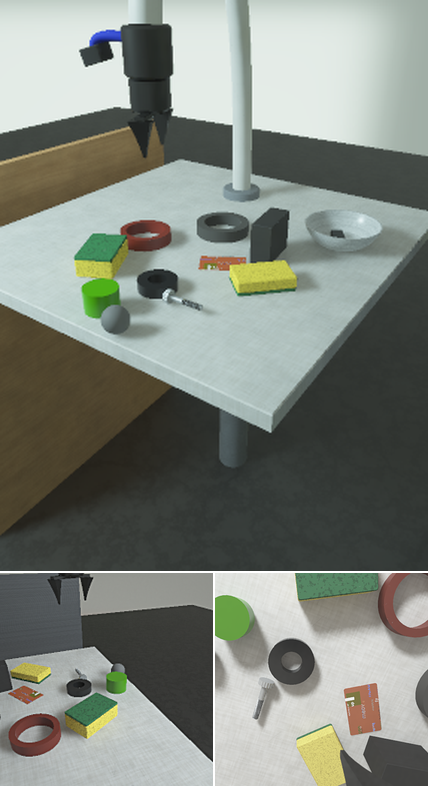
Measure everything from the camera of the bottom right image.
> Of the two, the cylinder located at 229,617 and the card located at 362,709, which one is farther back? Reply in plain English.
I think the card.
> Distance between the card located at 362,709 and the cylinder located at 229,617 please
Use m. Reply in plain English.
approx 0.248 m
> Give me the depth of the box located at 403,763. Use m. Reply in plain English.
Looks like 0.339 m.
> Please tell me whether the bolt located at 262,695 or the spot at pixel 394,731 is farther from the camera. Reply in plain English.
the spot at pixel 394,731
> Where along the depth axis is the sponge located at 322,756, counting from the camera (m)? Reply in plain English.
Depth: 0.372 m.
